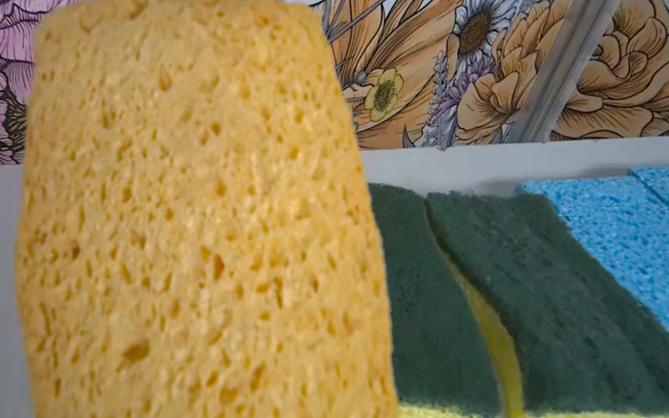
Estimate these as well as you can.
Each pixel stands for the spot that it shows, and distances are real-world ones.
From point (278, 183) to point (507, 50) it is 72.6 centimetres.
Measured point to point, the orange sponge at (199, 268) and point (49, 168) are 2.7 centimetres apart.
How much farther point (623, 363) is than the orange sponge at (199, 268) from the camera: 15.1 centimetres.
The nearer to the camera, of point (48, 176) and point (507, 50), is point (48, 176).
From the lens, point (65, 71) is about 6.9 centimetres away.
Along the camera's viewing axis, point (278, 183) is 7.2 centimetres out.
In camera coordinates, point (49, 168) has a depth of 6.5 centimetres.
